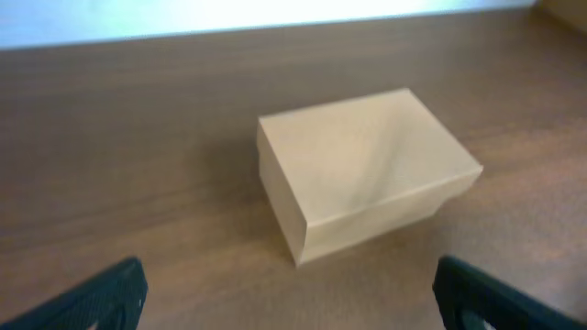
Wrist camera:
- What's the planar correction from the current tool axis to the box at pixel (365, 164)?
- 2.7 inches right and 2.1 inches down
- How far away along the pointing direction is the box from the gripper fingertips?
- about 7.4 inches
